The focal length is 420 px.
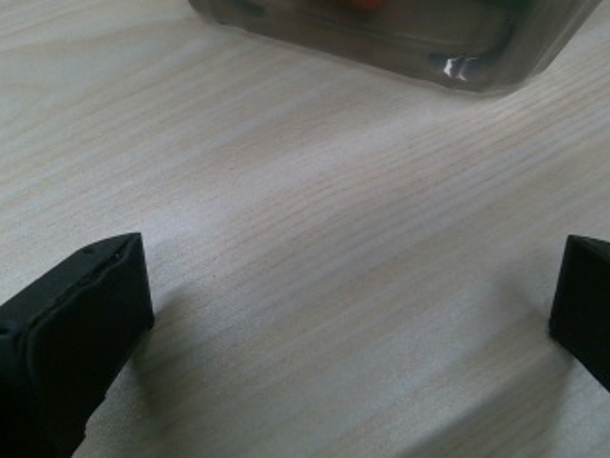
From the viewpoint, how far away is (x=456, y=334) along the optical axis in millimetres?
101

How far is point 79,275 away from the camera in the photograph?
0.229 feet

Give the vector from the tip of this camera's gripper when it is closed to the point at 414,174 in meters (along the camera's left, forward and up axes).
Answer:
(-0.020, 0.007, 0.023)

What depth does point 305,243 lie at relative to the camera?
0.367 ft

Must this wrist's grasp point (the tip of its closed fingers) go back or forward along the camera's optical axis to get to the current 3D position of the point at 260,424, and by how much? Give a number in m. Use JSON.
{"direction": "back", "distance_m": 0.019}

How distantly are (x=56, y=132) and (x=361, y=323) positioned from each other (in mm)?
108

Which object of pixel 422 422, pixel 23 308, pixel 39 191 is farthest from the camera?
pixel 39 191

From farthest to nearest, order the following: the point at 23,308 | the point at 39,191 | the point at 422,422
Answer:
the point at 39,191 > the point at 422,422 > the point at 23,308

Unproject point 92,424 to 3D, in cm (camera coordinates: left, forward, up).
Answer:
(4.8, 9.4, -4.5)

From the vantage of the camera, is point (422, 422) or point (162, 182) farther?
point (162, 182)

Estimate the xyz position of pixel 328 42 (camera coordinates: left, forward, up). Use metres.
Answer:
(-0.008, 0.140, 0.063)

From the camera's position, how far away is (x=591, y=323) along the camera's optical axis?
0.254ft

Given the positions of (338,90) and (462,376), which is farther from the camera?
(338,90)

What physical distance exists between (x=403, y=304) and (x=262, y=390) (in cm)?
4.0

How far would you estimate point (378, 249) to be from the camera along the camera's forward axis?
4.36 inches

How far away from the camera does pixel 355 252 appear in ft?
0.362

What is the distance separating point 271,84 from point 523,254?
0.091 metres

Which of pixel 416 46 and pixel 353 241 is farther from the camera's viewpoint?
pixel 416 46

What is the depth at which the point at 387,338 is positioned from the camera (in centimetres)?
10.1

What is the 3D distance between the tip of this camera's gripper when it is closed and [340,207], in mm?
14

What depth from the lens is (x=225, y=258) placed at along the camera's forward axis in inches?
4.36

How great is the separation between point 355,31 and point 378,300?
0.304 ft

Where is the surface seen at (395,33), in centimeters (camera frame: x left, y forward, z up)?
(-3.1, 13.9, 6.6)

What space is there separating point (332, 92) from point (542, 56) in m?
0.072

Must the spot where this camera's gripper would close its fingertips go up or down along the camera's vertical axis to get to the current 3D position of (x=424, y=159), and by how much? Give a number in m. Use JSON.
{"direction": "up", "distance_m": 0.028}

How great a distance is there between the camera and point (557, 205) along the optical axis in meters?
0.115

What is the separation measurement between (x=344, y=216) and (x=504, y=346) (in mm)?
52
